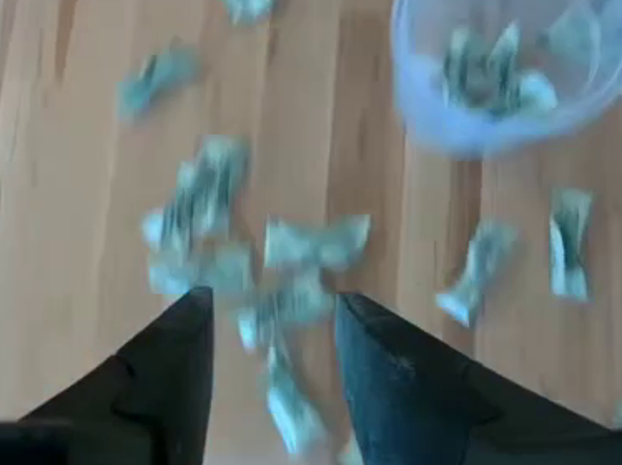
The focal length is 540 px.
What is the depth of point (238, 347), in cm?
31.6
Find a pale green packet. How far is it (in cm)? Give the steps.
Location: (571, 210)
Opposite edges: (567, 297), (571, 189)
Apparent size = √((571 − 567)² + (297 − 189)²) = 108 px
True size ≈ 6.0 cm
Depth = focal length × true size ÷ apparent size = 540 × 6.0 ÷ 108 = 30.0 cm
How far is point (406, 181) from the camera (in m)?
0.318
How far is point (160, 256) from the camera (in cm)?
33.1
